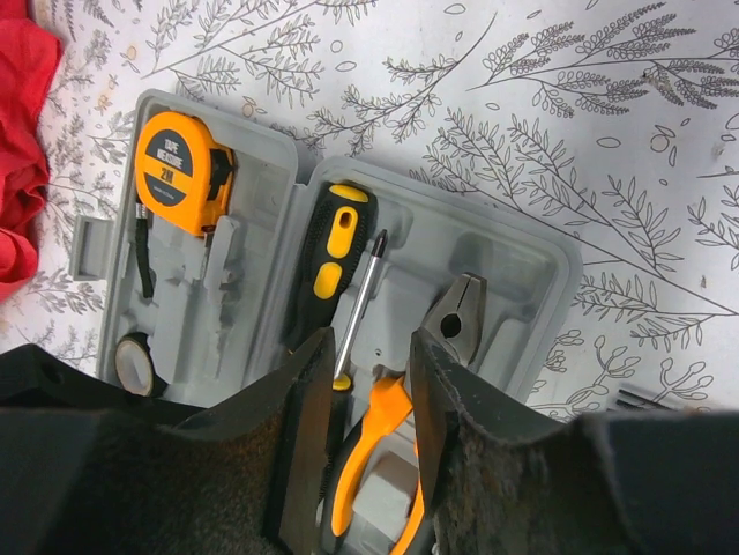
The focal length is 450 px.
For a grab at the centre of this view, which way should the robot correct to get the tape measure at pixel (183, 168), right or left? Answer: left
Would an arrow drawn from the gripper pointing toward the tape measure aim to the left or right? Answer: left
